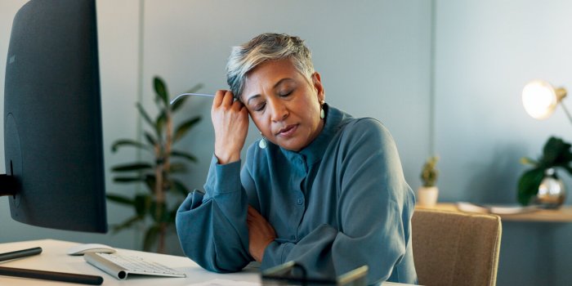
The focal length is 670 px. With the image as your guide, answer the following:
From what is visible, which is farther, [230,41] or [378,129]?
[230,41]

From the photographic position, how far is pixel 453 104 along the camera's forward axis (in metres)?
4.04

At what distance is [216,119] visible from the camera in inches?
74.6

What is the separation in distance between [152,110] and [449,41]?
78.5 inches

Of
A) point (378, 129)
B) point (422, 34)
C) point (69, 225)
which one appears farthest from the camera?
point (422, 34)

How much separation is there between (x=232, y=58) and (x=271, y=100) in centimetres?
17

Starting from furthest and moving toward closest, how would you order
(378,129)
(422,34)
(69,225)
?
(422,34), (378,129), (69,225)

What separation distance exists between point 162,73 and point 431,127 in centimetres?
181

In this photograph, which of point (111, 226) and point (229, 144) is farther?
point (111, 226)

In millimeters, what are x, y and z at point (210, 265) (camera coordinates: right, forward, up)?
(-193, 1725, -313)

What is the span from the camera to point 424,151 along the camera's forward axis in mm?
4043

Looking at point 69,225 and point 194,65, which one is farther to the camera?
point 194,65

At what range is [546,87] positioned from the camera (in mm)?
3459

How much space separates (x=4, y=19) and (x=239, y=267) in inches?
110

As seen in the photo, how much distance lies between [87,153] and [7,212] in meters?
2.19

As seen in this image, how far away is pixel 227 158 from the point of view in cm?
179

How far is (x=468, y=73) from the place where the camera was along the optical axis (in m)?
4.04

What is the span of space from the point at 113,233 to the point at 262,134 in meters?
2.87

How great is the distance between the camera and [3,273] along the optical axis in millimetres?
1563

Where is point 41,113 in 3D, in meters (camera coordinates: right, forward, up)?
(-0.51, 1.40, 0.06)

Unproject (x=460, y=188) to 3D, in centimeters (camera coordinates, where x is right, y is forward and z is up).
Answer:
(105, 407, -27)

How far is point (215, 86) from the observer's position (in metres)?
4.41

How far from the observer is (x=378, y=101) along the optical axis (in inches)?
161
